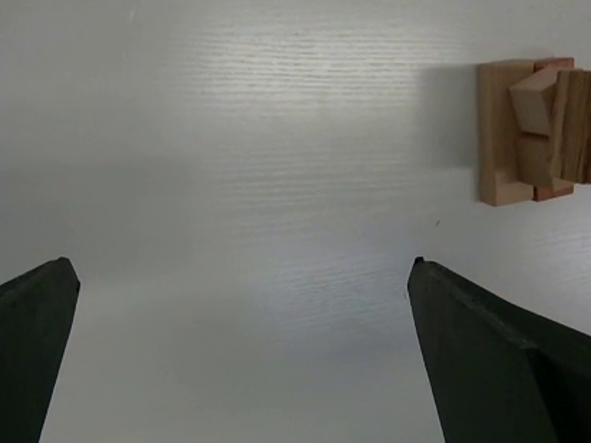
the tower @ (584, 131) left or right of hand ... Right.
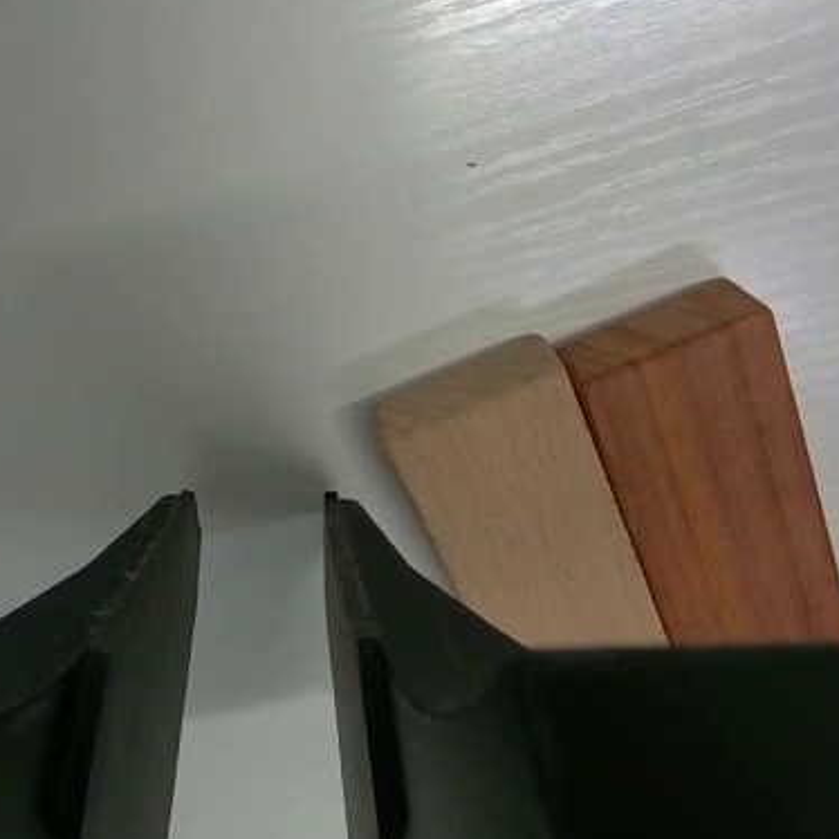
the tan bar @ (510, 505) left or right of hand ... Right.
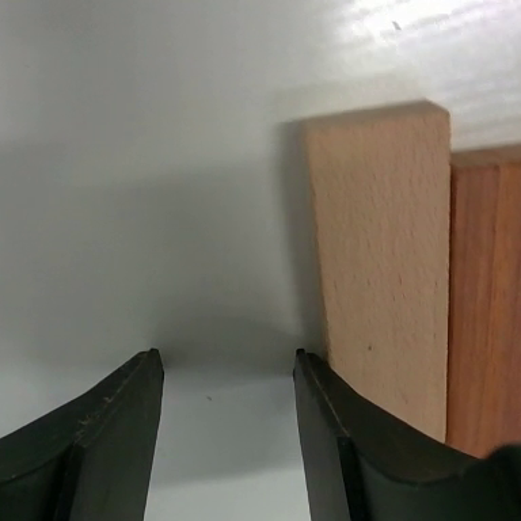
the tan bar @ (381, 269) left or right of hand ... Right.
